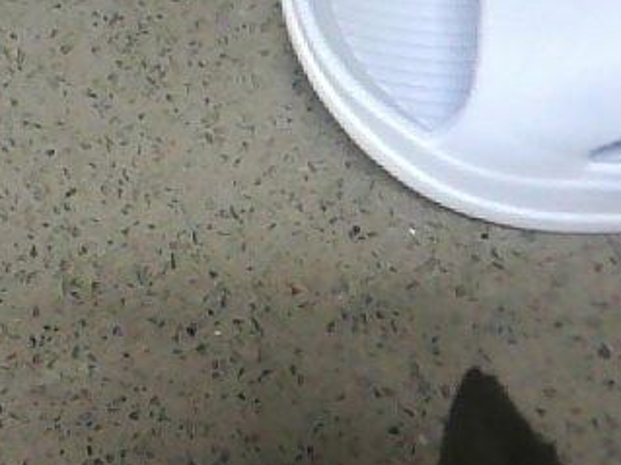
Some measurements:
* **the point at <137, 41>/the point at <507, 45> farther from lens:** the point at <137, 41>
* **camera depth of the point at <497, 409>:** 11.1 cm
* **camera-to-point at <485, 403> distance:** 11.3 cm
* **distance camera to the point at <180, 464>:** 23.5 cm
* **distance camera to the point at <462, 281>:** 25.2 cm
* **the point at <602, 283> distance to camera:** 25.3 cm
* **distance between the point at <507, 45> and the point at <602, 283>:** 6.7 cm
